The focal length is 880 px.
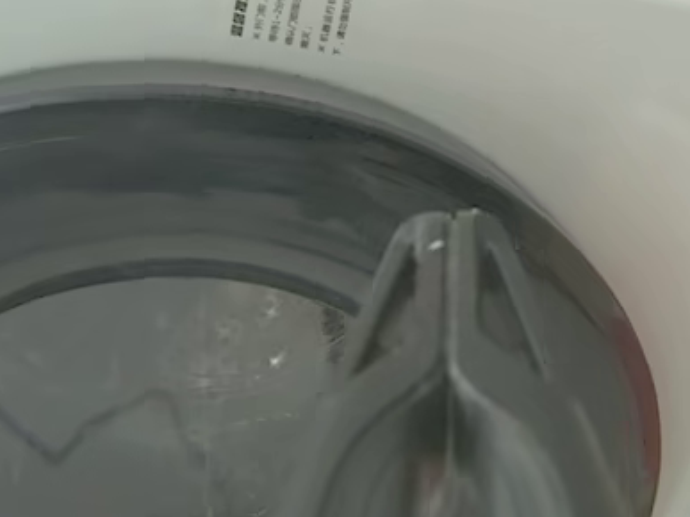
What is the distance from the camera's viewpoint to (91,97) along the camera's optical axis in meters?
0.34

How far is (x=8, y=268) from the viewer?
387mm

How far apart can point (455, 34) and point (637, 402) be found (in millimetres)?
210

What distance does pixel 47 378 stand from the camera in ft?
1.52

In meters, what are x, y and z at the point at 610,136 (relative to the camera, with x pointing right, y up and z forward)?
(0.123, 0.057, 0.395)

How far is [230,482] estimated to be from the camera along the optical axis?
52.1cm

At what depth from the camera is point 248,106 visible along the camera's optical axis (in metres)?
0.35

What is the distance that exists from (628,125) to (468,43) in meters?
0.09

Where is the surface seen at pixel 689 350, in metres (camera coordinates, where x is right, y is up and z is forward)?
(0.185, -0.050, 0.457)

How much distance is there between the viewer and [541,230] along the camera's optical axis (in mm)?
383

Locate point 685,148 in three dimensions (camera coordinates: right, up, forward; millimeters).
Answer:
(163, 53, 402)

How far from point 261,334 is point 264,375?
2.9cm

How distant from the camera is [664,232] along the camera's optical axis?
42.2 centimetres

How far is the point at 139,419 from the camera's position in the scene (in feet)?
1.62

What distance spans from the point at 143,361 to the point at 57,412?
2.02 inches

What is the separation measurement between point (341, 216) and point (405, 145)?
1.69 inches

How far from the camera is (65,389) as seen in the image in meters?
0.47
